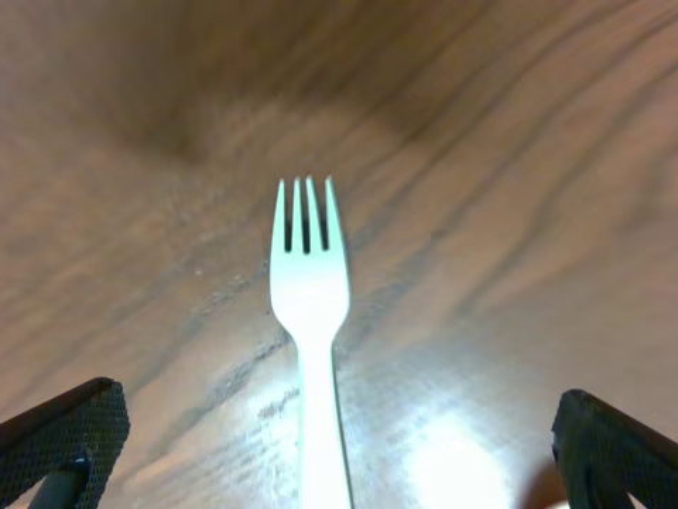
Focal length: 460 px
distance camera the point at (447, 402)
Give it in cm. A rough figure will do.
Looks like 18 cm.

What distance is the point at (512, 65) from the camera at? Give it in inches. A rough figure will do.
It's 6 in away.

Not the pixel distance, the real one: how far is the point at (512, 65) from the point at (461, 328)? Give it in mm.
Estimated: 93 mm.

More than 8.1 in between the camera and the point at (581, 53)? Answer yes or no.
No.

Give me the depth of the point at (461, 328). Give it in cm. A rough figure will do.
It's roughly 17 cm from the lens.

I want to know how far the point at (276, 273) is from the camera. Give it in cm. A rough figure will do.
16 cm, roughly.

